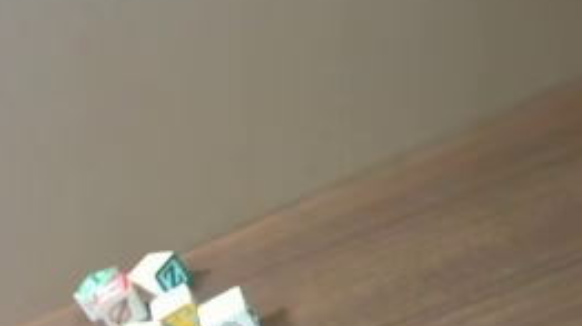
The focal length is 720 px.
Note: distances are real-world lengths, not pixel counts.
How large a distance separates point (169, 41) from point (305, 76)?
113mm

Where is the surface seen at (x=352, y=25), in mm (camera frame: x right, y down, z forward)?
(52, -113, 591)

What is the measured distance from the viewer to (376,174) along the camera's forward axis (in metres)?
0.616

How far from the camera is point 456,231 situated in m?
0.479

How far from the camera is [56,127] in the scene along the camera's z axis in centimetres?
62.4

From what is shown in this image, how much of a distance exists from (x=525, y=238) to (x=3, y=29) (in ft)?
1.413

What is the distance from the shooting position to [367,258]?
503mm

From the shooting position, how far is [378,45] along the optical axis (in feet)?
1.959

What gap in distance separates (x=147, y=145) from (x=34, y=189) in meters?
0.107

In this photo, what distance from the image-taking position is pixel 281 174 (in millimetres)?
640

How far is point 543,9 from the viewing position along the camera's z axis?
58.5 centimetres

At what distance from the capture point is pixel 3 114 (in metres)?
0.620

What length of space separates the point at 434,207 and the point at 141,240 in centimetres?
28.0

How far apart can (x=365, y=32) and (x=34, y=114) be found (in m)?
0.282

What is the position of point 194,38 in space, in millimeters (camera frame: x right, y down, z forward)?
(-76, -101, 596)

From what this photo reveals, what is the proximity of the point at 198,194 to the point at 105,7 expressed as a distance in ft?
0.572

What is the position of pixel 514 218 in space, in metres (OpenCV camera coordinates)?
(0.147, 0.036, 0.459)

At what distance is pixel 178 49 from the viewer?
59.9 cm
